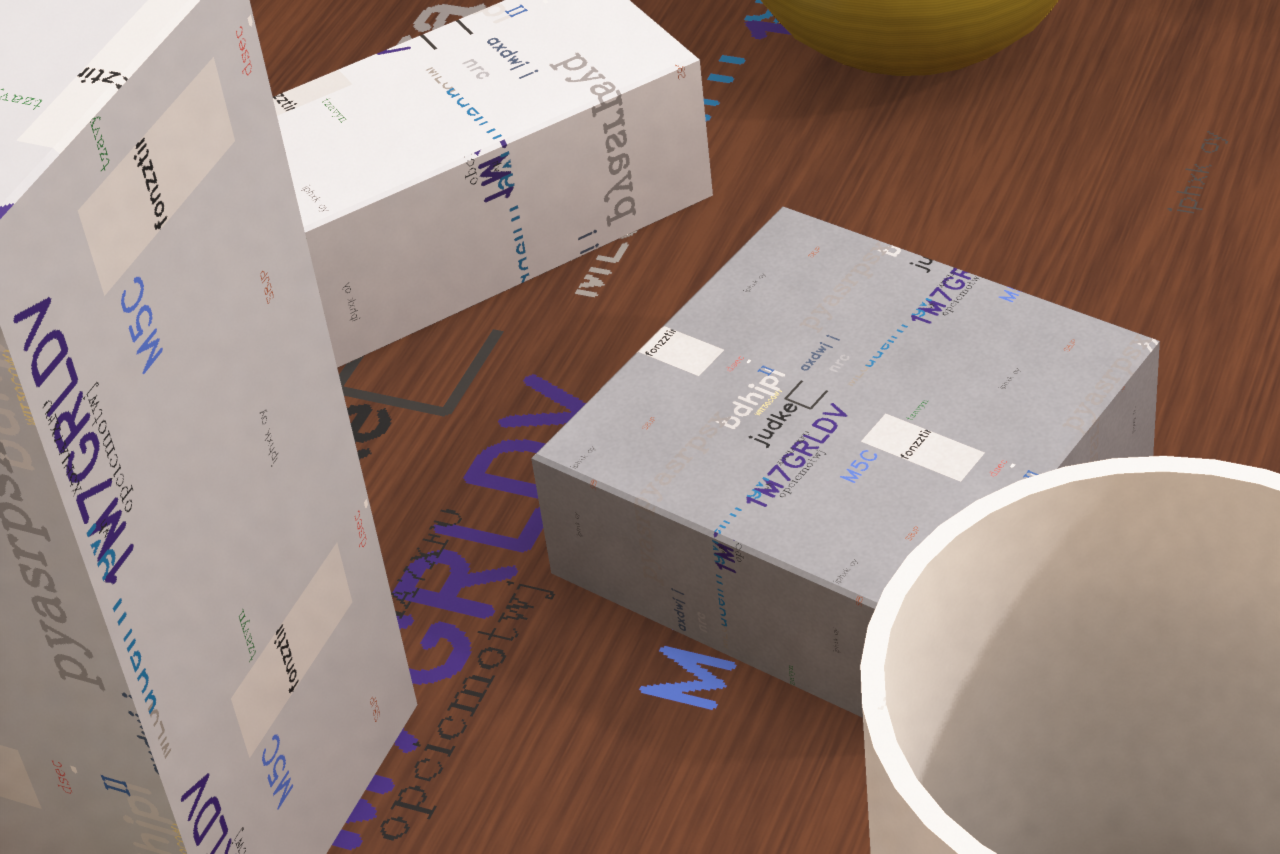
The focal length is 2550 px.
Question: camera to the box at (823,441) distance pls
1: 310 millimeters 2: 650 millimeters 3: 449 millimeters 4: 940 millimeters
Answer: 3

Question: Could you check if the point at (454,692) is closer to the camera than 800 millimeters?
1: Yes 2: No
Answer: 1

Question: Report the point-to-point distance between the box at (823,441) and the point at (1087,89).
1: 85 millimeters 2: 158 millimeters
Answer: 2

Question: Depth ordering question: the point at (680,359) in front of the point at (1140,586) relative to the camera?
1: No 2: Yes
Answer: 1

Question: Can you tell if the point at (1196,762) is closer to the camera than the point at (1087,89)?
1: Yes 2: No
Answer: 1

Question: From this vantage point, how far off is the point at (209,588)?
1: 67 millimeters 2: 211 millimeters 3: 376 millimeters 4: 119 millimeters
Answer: 3

